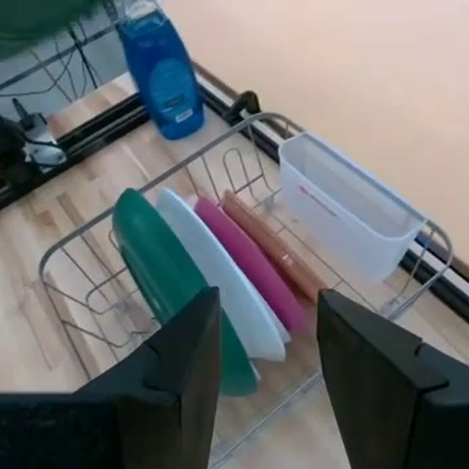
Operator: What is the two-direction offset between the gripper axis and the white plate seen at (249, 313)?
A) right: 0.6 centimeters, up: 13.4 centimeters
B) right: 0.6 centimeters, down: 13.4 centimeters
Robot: B) right: 0.6 centimeters, down: 13.4 centimeters
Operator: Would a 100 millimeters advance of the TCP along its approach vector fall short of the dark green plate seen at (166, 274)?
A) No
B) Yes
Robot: B) Yes
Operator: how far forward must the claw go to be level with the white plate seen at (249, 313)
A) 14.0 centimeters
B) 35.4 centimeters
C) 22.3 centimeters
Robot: C) 22.3 centimeters
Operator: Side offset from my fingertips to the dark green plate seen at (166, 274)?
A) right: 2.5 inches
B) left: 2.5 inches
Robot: B) left: 2.5 inches
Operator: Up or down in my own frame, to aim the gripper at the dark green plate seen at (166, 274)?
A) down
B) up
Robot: A) down
